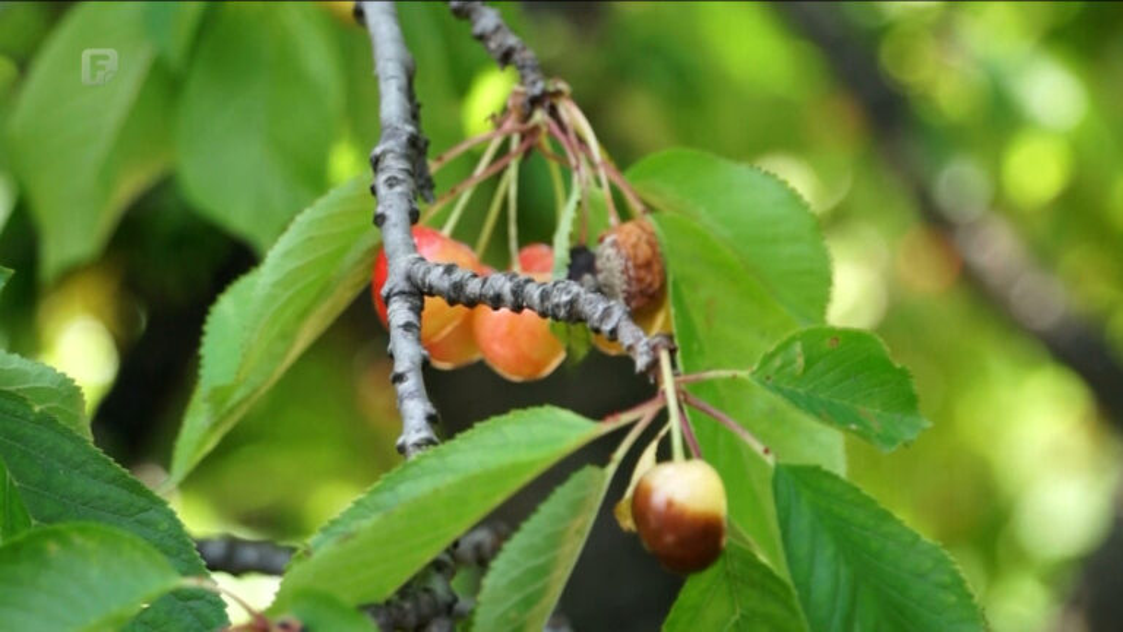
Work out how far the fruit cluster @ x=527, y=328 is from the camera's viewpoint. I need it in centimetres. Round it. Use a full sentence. The range from the camera to the fruit cluster @ x=527, y=328 is 40 cm.
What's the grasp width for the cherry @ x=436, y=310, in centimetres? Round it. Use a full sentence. In reality, the cherry @ x=436, y=310 is 2 cm wide.
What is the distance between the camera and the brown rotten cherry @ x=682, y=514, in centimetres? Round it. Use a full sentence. Along the camera's viewing axis, the brown rotten cherry @ x=682, y=514 is 32 cm out.
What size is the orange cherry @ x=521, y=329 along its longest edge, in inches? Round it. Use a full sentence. The real-world length of the orange cherry @ x=521, y=329 comes to approximately 1 in.
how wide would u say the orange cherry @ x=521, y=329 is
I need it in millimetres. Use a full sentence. Edge to edge, the orange cherry @ x=521, y=329 spans 17 mm.
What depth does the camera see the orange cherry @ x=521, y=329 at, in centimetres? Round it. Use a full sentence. The orange cherry @ x=521, y=329 lies at roughly 40 cm from the camera.
